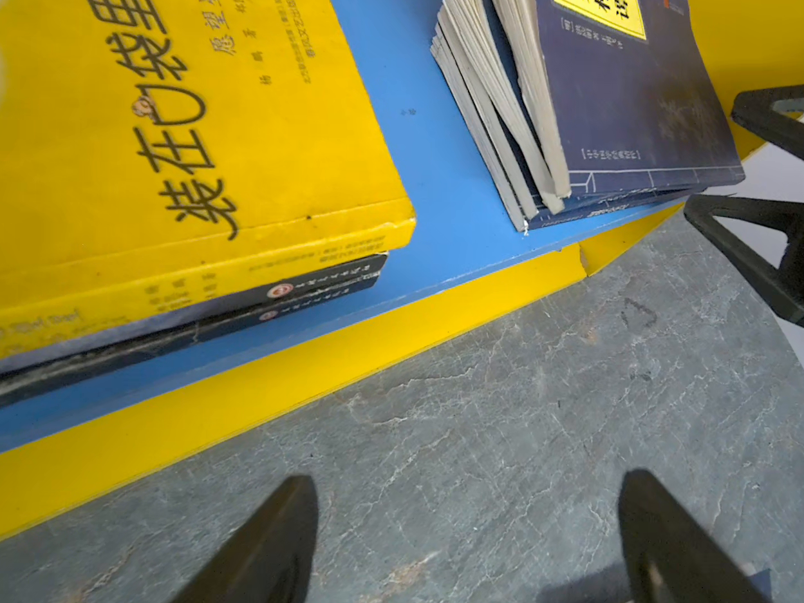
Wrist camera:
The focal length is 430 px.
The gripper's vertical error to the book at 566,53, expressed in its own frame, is 7.4 centimetres up.
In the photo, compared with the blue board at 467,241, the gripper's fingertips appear lower.
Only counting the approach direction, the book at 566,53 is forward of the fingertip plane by 15.9 centimetres.
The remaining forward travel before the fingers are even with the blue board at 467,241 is 13.3 centimetres.
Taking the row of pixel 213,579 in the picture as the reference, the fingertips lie above it.
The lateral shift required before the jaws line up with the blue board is 0.6 centimetres to the right.
